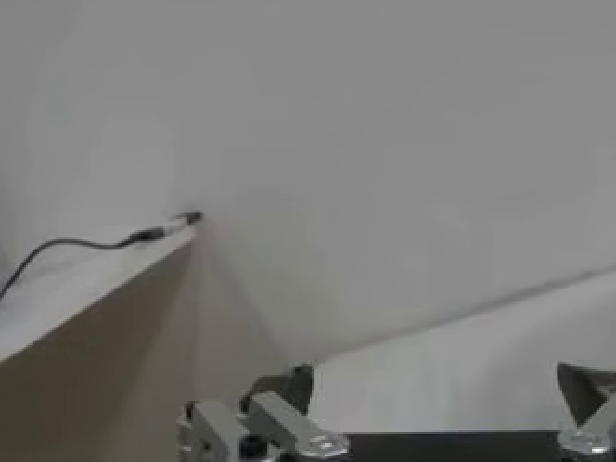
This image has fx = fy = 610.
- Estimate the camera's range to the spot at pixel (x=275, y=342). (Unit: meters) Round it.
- about 0.78 m
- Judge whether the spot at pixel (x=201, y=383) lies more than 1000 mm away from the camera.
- no
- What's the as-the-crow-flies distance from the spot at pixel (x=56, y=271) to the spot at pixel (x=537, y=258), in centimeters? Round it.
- about 56 cm
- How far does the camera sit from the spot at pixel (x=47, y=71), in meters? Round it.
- about 0.77 m
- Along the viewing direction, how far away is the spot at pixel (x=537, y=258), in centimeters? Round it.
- about 67 cm
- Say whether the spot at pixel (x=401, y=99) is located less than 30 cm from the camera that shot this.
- no
